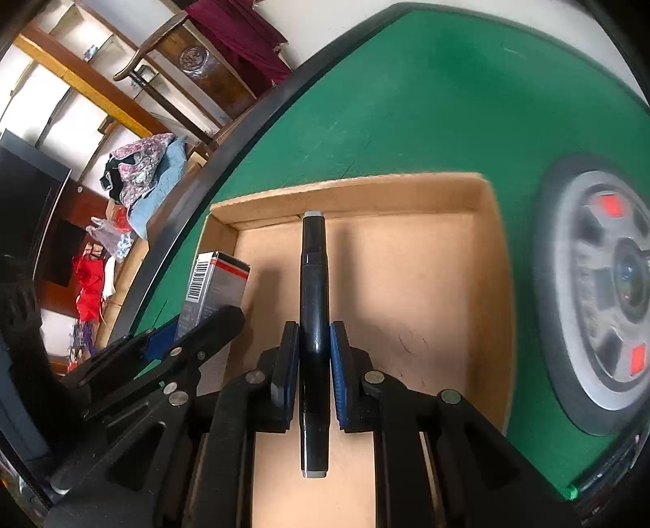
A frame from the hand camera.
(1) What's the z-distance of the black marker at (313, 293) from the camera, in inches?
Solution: That's 4.8 in.
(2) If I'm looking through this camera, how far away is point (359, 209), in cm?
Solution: 15.8 cm, roughly.
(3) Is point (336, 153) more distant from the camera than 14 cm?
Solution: yep
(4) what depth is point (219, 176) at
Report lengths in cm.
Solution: I'd say 24.3 cm.
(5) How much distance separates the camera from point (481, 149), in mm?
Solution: It's roughly 141 mm from the lens.
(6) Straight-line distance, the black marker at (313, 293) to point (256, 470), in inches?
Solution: Around 5.7 in, point to point.
